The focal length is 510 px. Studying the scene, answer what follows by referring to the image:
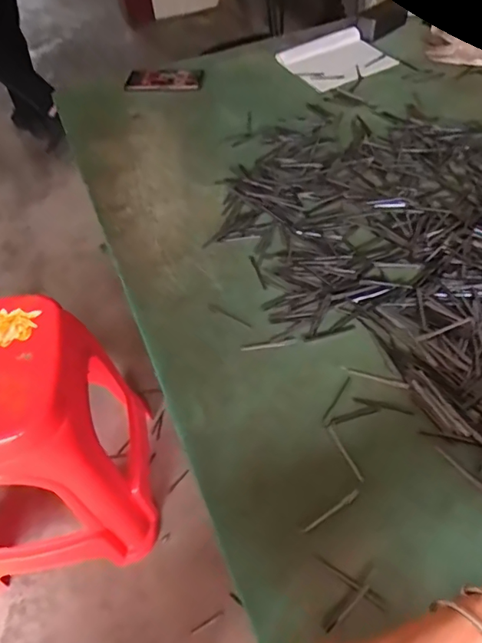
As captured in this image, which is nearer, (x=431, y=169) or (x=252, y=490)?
(x=252, y=490)

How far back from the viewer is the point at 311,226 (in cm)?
72.8

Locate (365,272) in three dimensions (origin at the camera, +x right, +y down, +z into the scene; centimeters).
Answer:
(16.5, -6.5, 67.3)

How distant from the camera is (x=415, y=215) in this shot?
72.6 cm

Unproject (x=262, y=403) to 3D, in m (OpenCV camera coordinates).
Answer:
(0.023, 0.090, 0.557)

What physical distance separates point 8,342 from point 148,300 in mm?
303

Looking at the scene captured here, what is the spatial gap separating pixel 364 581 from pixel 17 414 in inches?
19.89

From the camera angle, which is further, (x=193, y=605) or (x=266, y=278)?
(x=193, y=605)

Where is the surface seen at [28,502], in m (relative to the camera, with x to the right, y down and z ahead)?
(-0.461, 0.394, 1.106)

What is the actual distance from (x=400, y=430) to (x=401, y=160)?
485mm

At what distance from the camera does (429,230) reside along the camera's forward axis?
27.77 inches

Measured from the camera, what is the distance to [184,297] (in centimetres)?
66.0

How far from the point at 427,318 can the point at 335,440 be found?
0.202m

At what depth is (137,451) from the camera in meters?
1.017

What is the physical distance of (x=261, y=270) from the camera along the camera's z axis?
686mm

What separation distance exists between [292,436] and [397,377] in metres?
0.141

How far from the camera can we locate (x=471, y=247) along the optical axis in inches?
26.10

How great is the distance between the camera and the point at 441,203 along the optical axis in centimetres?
74.7

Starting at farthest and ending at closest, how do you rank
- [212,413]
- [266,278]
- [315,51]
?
[315,51] > [266,278] > [212,413]

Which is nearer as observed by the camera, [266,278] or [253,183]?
[266,278]

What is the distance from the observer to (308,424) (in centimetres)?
53.9

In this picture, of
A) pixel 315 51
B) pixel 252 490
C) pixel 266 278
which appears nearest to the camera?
pixel 252 490

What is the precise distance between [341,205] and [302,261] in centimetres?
13.7
